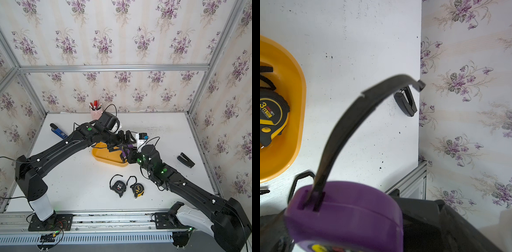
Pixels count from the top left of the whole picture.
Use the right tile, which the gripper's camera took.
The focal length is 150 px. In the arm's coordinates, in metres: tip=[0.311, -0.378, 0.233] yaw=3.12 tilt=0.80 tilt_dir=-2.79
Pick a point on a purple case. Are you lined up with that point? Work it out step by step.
Purple case: pixel (347, 218)
Going straight down, the gripper lands at: (287, 149)
Gap right in the picture ≈ -0.019 m (measured parallel to the ground, though from here the point appears right of the landing spot)
Gap up in the picture ≈ 0.010 m (measured parallel to the ground, though from here the point appears below the landing spot)
Picture right, in the arm's axes = (cos(yaw), sin(yaw)) = (cos(3.12), sin(3.12)) = (-1.000, 0.022)
Picture up, in the arm's axes = (-sin(yaw), cos(yaw)) = (-0.022, -1.000)
Move = gap right × picture right + gap up × picture up = -0.019 × (-1.000, 0.022) + 0.010 × (-0.022, -1.000) = (0.019, -0.010) m
Target = tip + move = (0.311, -0.378) + (0.019, -0.010) = (0.330, -0.388) m
Length of the move = √(0.019² + (-0.010)²) = 0.021 m
Lined up (within 0.02 m)? 0.021 ≥ 0.02, so no
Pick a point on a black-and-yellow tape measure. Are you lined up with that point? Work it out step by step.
Black-and-yellow tape measure: pixel (261, 114)
Going straight down, the gripper lands at: (287, 149)
Gap right in the picture ≈ -0.023 m
Gap up in the picture ≈ 0.049 m
Picture right, in the arm's axes = (cos(yaw), sin(yaw)) = (cos(3.12), sin(3.12)) = (-1.000, 0.022)
Picture up, in the arm's axes = (-sin(yaw), cos(yaw)) = (-0.022, -1.000)
Move = gap right × picture right + gap up × picture up = -0.023 × (-1.000, 0.022) + 0.049 × (-0.022, -1.000) = (0.022, -0.050) m
Target = tip + move = (0.311, -0.378) + (0.022, -0.050) = (0.333, -0.428) m
Length of the move = √(0.022² + (-0.050)²) = 0.055 m
Lined up (within 0.02 m)? 0.055 ≥ 0.02, so no
